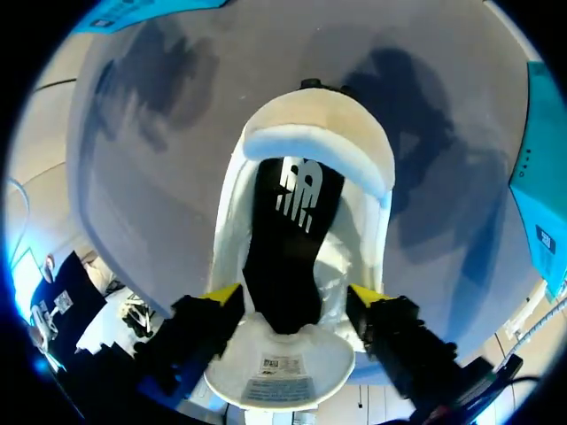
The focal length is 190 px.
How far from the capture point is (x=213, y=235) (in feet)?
0.672

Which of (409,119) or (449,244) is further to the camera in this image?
(449,244)

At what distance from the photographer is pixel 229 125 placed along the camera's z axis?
0.491 feet

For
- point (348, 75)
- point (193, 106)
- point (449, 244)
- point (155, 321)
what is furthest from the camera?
point (155, 321)

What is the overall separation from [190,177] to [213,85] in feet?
0.329

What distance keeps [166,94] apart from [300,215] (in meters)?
0.204

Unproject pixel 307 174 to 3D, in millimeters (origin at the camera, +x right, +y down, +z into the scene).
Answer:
(8, -28, 121)

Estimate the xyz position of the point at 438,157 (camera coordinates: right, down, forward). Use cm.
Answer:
(13.7, -5.8, 13.3)

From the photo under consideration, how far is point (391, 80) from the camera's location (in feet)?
0.370

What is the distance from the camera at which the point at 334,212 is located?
12.8 centimetres

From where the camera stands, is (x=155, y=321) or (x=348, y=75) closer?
(x=348, y=75)

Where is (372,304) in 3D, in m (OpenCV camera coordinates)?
(0.037, 0.041, 0.077)

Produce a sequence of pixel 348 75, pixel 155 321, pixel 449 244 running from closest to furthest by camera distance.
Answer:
1. pixel 348 75
2. pixel 449 244
3. pixel 155 321

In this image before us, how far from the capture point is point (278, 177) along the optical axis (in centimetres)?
12.6

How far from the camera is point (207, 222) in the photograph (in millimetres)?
198

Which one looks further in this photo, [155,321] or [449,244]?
[155,321]

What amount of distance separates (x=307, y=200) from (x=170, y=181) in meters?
0.169

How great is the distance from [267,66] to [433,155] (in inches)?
6.77

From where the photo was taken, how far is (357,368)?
33.0cm

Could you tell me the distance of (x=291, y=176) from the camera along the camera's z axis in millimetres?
124

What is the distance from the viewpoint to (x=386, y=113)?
0.128 meters

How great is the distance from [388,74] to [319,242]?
15.8cm

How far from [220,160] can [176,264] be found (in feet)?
0.609
